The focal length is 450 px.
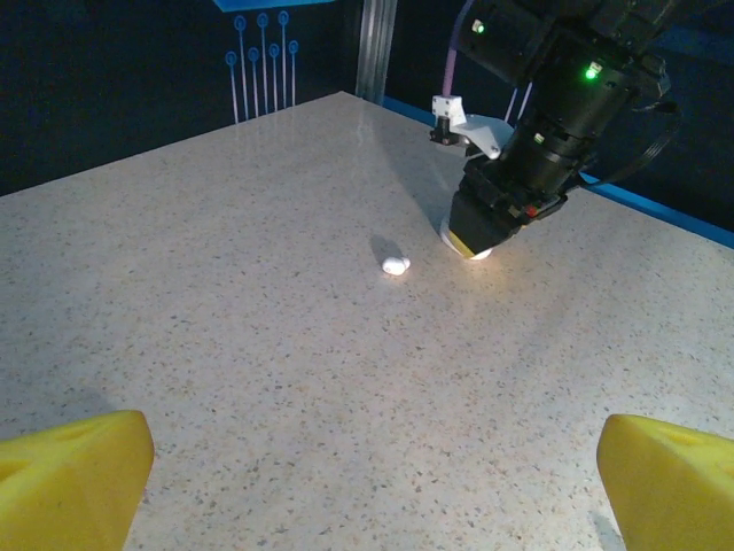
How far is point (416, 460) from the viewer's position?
11.05 inches

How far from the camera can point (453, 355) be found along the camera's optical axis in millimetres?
350

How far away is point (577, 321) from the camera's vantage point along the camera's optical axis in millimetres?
394

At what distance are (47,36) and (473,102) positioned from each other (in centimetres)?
55.2

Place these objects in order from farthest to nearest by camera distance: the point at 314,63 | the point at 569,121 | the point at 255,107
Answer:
1. the point at 314,63
2. the point at 255,107
3. the point at 569,121

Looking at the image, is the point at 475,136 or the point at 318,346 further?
the point at 475,136

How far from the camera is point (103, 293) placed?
0.356 metres

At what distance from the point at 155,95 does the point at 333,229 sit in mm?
271

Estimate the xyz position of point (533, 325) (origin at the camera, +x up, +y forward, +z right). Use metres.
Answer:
(-0.044, 0.384, 0.144)

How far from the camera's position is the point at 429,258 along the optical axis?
0.440 metres

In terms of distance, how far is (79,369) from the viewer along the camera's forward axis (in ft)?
0.991

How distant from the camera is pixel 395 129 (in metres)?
0.671

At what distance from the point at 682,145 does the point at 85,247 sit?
26.97 inches

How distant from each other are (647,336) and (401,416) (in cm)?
24.2

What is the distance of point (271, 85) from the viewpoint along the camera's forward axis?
25.23 inches

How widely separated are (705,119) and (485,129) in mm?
340

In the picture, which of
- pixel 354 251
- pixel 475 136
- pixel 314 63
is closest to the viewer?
pixel 475 136

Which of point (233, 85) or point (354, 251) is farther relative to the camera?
point (233, 85)

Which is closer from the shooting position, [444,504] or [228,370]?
[444,504]

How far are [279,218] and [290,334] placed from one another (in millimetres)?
159

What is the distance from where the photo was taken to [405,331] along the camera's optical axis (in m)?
0.363

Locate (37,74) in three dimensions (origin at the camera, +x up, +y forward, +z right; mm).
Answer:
(189, 417, -311)

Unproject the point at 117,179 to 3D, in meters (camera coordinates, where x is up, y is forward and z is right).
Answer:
(0.104, 0.484, -0.272)
